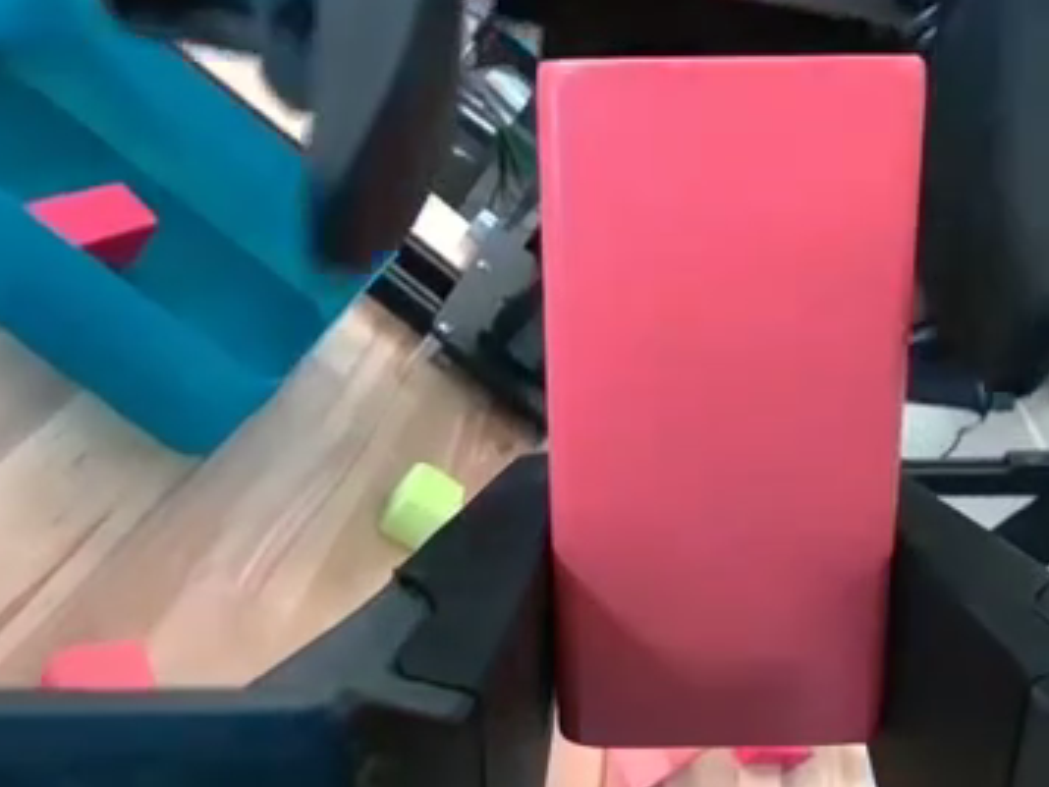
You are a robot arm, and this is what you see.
**Question:** Report the longest visible dimension of the orange-red rectangular block at (729,160). Round it.
**Answer:** 6cm.

**Question:** Edge to edge, how wide is the orange-red rectangular block at (729,160)? Round it.
**Answer:** 3cm.

**Question:** In terms of depth, which comes first from the camera: the small deep red block at (98,667) or the orange-red rectangular block at (729,160)?
**Answer:** The orange-red rectangular block.

**Question:** How far from the small deep red block at (98,667) is the orange-red rectangular block at (729,160)? Round it.
**Answer:** 33cm.

